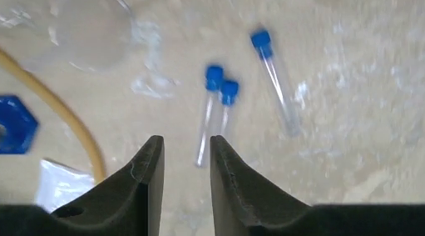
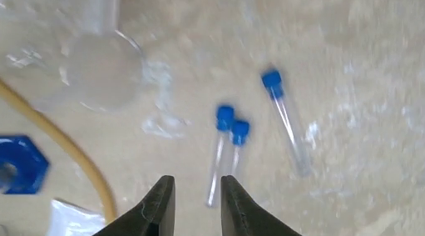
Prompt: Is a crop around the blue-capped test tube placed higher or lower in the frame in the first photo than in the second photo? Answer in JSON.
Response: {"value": "higher"}

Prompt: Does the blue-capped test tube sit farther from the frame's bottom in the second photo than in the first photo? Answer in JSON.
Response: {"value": "no"}

